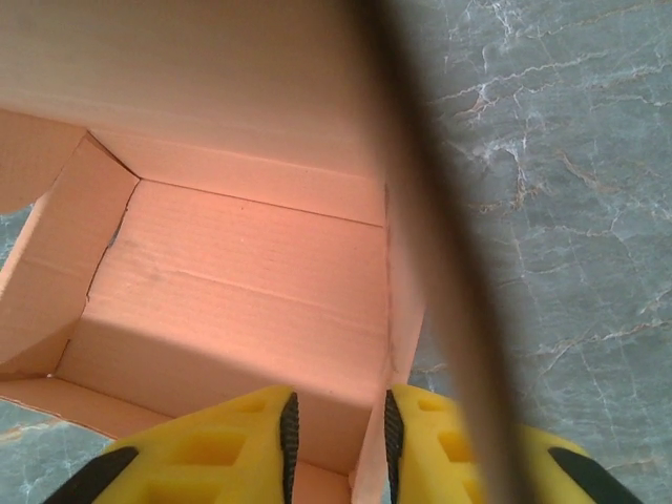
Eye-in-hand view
[request] Operator question: is the salmon-coloured paper box @ (x=206, y=256) to the gripper's left in this view?
(A) Yes
(B) No
[reply] A
[request] Is the salmon-coloured paper box @ (x=206, y=256) still farther away than 30 cm along the line the tool tip is pointing?
(A) Yes
(B) No
[reply] B
